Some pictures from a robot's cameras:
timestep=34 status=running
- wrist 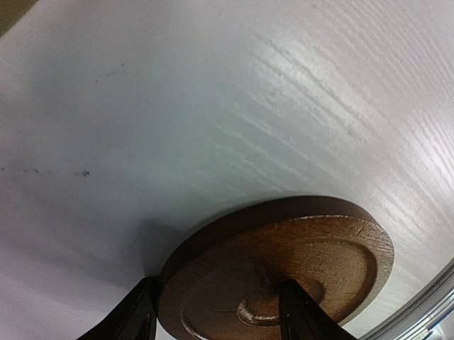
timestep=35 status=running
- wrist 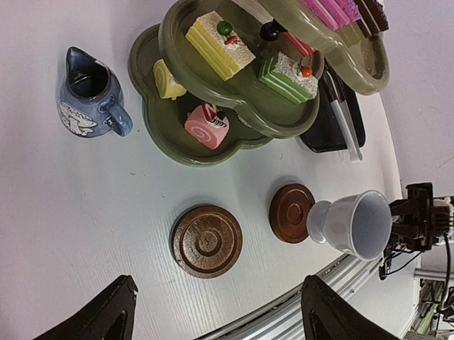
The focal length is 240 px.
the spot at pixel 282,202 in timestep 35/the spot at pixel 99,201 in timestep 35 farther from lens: the spot at pixel 282,202 in timestep 35
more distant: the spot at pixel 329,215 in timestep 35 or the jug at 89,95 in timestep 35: the spot at pixel 329,215 in timestep 35
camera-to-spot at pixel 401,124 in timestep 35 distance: 66.6 centimeters
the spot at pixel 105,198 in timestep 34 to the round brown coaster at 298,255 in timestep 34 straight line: 6.7 centimeters
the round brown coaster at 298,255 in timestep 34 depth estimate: 7.7 centimeters
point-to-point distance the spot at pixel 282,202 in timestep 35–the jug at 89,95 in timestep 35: 33.7 centimeters
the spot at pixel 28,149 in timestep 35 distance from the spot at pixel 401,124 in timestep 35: 98.6 centimeters
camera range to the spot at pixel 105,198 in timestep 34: 7.1 centimeters
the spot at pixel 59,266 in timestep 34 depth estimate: 8.5 centimeters
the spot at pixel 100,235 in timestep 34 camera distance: 7.8 centimeters
